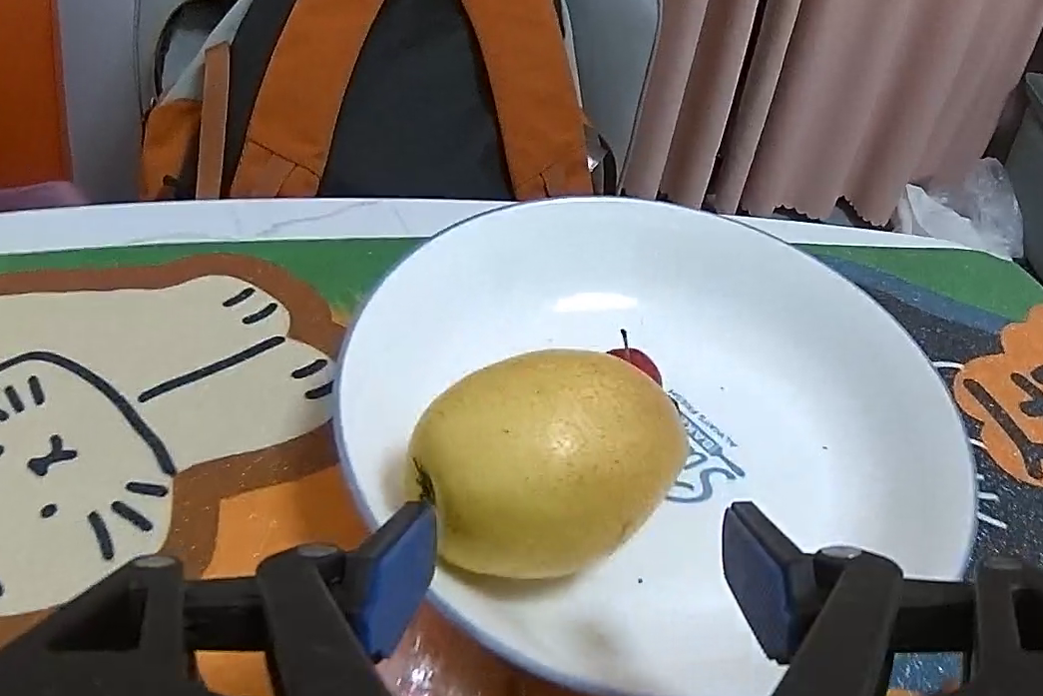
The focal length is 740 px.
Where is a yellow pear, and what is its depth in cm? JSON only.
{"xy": [543, 456], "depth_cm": 17.1}
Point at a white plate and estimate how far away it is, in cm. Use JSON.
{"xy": [820, 415], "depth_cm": 27.3}
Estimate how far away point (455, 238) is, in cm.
26.4
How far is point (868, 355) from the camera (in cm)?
27.2
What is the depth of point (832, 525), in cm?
23.8
